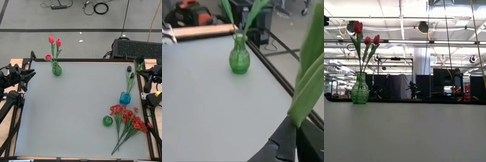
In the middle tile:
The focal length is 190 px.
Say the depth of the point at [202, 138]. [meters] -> 0.482 m
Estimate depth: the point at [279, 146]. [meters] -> 0.065 m
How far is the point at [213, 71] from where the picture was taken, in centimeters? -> 69.8 cm
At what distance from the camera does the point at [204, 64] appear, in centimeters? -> 72.5 cm
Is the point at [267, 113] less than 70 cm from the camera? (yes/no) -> yes
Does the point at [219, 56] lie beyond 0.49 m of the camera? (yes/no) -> yes
